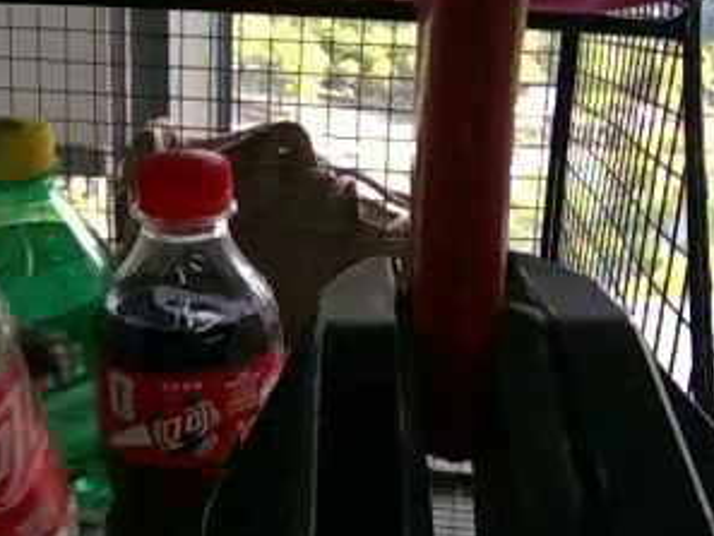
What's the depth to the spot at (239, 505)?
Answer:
6.5 cm
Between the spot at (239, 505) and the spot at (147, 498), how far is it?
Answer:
25.7 cm
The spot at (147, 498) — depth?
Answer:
30.8 cm
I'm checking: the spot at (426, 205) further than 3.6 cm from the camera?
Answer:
yes
